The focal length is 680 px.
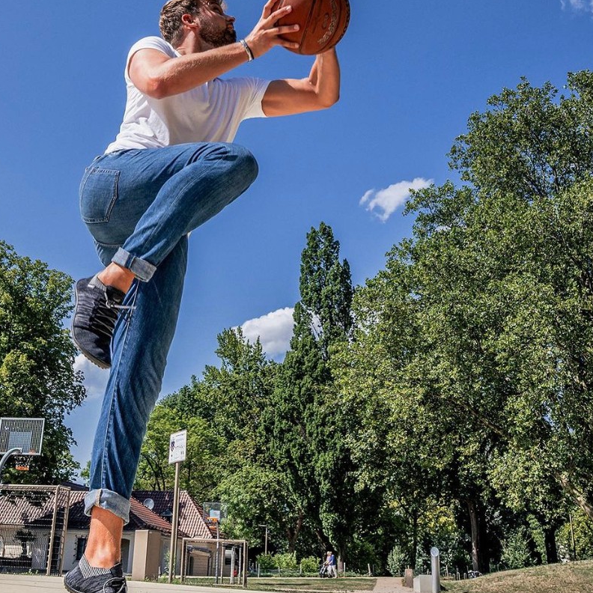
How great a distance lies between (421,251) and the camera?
2889cm

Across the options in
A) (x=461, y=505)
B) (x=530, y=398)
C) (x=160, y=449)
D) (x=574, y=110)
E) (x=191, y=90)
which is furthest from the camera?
(x=160, y=449)

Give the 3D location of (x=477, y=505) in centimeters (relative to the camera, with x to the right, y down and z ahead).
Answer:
(1010, 1169, 3803)

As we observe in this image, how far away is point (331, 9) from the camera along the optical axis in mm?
2947

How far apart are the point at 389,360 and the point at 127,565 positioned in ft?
83.1

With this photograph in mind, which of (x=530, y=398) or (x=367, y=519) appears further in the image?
(x=367, y=519)

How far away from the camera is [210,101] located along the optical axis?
2.80 m

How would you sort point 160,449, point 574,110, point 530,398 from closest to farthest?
point 530,398
point 574,110
point 160,449

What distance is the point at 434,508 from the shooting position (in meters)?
42.4

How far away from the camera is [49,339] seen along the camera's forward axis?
1191 inches

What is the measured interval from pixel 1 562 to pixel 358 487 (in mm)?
14593

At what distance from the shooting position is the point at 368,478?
30293 mm

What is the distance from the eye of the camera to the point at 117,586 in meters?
2.06

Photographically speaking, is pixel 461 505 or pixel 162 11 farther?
pixel 461 505

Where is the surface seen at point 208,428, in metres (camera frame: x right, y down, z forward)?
(-6.56, 9.85, 50.60)

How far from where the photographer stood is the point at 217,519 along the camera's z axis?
83.5 ft

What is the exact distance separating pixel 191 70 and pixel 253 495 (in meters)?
39.2

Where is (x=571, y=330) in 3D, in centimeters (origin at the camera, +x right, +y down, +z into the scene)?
(946, 117, 2341)

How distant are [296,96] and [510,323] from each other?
2124 centimetres

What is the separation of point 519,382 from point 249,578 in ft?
50.1

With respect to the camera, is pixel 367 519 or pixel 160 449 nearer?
pixel 367 519

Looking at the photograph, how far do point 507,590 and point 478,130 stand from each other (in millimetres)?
20851

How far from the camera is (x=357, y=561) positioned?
137 ft
